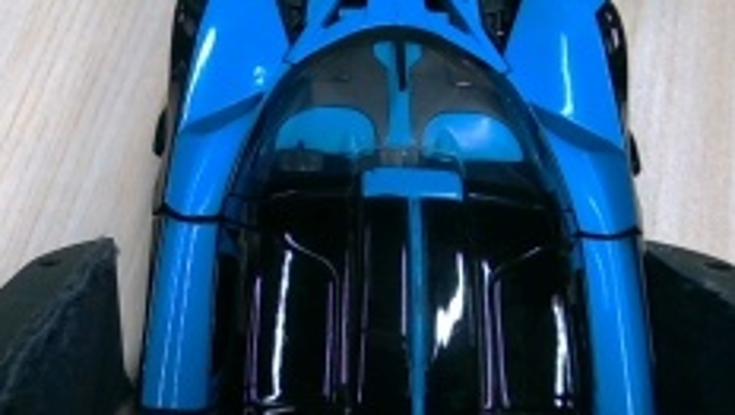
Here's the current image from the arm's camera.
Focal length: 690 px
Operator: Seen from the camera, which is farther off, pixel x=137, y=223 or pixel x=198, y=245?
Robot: Pixel x=137, y=223.
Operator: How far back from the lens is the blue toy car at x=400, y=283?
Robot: Approximately 73 millimeters.
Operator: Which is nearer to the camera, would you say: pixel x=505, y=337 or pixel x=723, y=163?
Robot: Pixel x=505, y=337.
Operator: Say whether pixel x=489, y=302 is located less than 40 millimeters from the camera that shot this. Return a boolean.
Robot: False
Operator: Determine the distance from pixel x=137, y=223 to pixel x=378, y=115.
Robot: Approximately 52 millimeters.
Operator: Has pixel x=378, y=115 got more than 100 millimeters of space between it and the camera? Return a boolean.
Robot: False
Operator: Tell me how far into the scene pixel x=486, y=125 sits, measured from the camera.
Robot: Approximately 82 millimeters.
